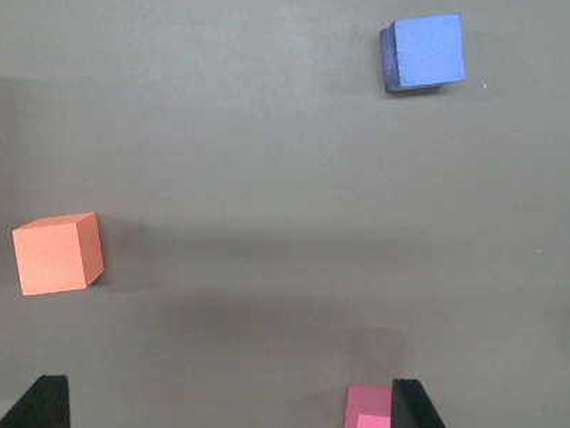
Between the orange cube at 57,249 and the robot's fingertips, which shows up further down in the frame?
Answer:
the robot's fingertips
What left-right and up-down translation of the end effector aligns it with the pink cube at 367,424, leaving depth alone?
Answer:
right 105mm, then down 196mm
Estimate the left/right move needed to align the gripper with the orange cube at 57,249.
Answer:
left 180mm
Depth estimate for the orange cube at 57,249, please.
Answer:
approx. 493mm
